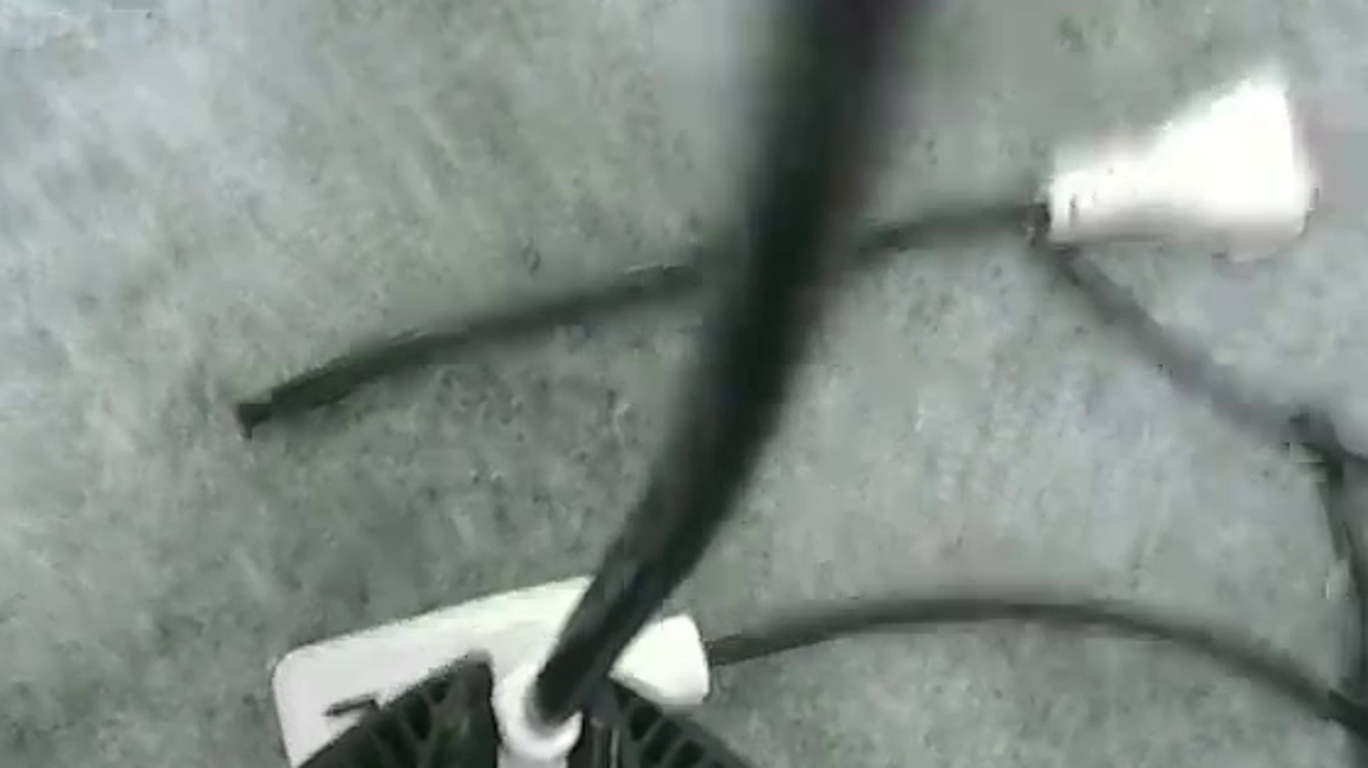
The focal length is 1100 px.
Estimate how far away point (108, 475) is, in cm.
15.1
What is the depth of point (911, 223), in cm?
16.8
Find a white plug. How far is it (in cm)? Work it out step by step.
Location: (1224, 177)
Endpoints: (1067, 243), (1302, 145)
Apparent size = sqrt((1302 - 1067)^2 + (243 - 145)^2) = 255 px
Real size: about 3.9 cm
Depth = focal length * real size / apparent size = 1100 * 3.9 / 255 = 16.8 cm
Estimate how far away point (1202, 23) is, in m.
0.176
